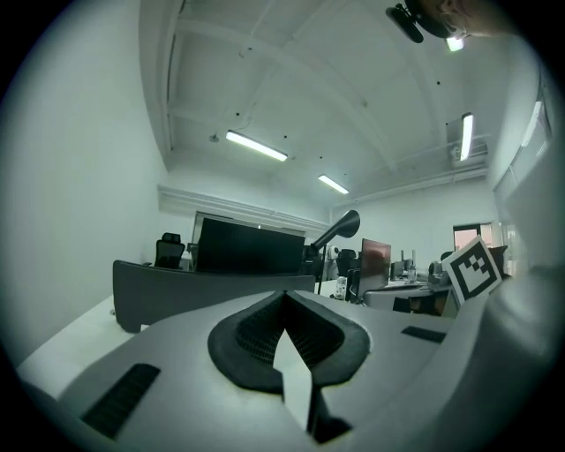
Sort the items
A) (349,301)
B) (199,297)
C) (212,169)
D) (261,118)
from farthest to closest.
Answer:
(212,169) > (261,118) > (349,301) > (199,297)

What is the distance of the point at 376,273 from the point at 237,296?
35.50 inches

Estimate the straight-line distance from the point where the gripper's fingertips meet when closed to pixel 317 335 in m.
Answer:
0.048

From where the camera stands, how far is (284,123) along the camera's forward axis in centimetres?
226.6

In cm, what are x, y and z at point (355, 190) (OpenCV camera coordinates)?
(245.8, -120.2, 419.6)

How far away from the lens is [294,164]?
3434mm

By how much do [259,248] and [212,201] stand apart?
2673mm

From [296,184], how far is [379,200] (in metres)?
2.715

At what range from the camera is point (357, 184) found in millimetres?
3991

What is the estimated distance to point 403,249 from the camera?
9.257ft

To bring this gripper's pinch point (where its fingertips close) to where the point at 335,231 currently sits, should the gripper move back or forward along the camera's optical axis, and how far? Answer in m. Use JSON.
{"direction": "forward", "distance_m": 0.498}

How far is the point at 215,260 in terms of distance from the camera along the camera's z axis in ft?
1.795

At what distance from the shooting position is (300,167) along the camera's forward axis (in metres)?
3.518

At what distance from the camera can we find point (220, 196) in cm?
304.0

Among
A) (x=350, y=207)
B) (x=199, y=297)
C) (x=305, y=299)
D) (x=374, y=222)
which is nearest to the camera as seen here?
(x=305, y=299)

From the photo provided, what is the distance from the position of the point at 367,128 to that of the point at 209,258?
3.240 m

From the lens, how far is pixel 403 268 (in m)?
1.950

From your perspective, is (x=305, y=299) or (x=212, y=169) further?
(x=212, y=169)

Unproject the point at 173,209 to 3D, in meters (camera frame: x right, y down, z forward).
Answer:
(-2.646, -0.367, 2.640)

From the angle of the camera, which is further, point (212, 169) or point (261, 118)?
point (212, 169)

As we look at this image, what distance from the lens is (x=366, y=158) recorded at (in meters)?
2.887

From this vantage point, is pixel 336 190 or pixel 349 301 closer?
pixel 349 301

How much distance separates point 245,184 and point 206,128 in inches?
65.75

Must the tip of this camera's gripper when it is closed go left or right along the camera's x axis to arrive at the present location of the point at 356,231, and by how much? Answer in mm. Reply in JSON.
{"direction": "right", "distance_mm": 349}

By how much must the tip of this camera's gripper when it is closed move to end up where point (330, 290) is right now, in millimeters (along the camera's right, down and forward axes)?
(452, 591, 1089)

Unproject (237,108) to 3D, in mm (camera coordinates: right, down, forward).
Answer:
(-875, -2180, 1927)

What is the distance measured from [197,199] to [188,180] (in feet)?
1.864
